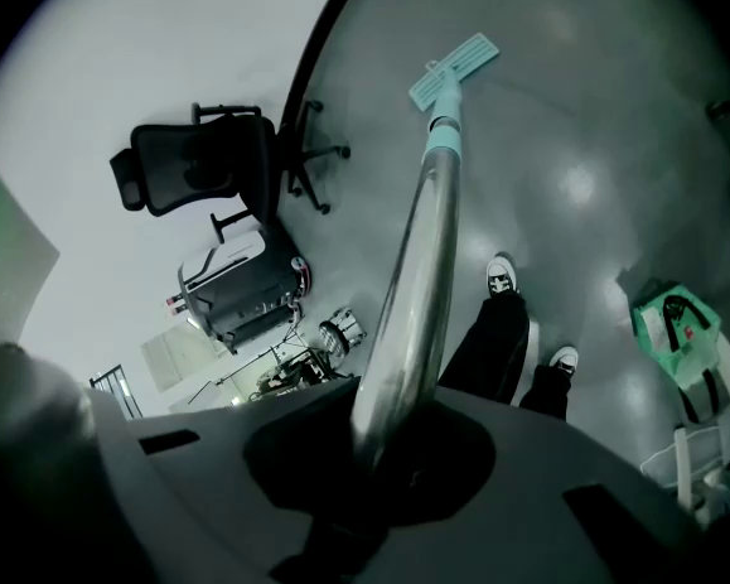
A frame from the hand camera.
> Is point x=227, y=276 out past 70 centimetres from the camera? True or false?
true
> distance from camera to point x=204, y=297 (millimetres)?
~1275 millimetres
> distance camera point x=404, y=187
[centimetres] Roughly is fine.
~77 centimetres
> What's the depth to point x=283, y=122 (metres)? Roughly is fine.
~0.98 metres
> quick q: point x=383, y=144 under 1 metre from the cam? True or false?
true
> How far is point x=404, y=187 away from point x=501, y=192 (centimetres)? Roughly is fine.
~41 centimetres
